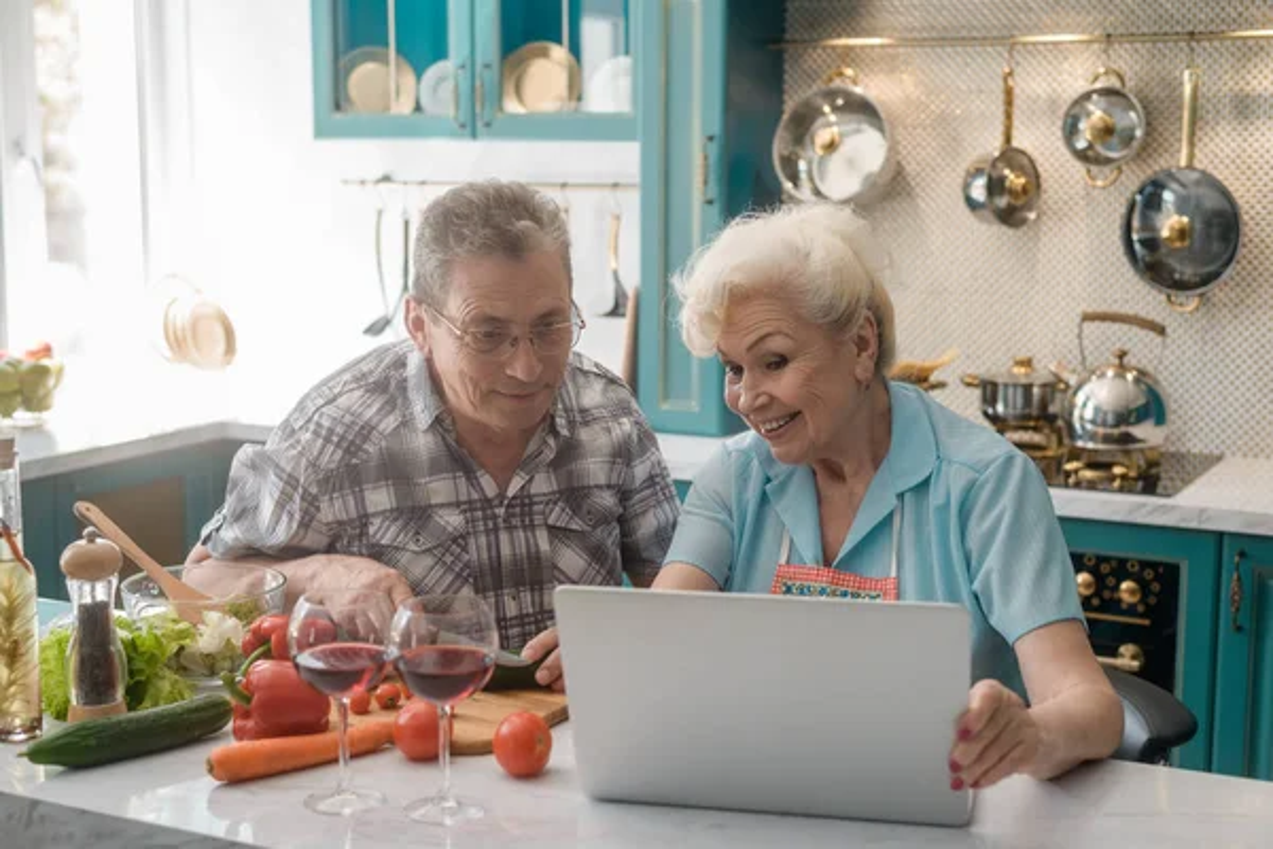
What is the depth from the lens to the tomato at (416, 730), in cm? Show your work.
Edges: (415, 698), (415, 761)
Real size across the view ≈ 6.4 cm
Size in the image = 761 − 698 = 63 px
Focal length ≈ 1630 px
Depth = focal length × real size ÷ size in the image = 1630 × 6.4 ÷ 63 = 165.6 cm
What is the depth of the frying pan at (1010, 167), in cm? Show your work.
Edges: (1012, 67), (972, 215)
Real size across the view ≈ 33.6 cm
Size in the image = √((1012 − 972)² + (215 − 67)²) = 153 px
Depth = focal length × real size ÷ size in the image = 1630 × 33.6 ÷ 153 = 358.0 cm
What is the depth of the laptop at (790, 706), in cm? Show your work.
Edges: (565, 682), (965, 706)
Real size across the view ≈ 35.7 cm
Size in the image = √((965 − 565)² + (706 − 682)²) = 401 px
Depth = focal length × real size ÷ size in the image = 1630 × 35.7 ÷ 401 = 145.1 cm
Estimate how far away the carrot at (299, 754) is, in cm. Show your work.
Edges: (206, 768), (393, 734)
Real size across the view ≈ 18.7 cm
Size in the image = √((393 − 206)² + (768 − 734)²) = 190 px
Depth = focal length × real size ÷ size in the image = 1630 × 18.7 ÷ 190 = 160.4 cm
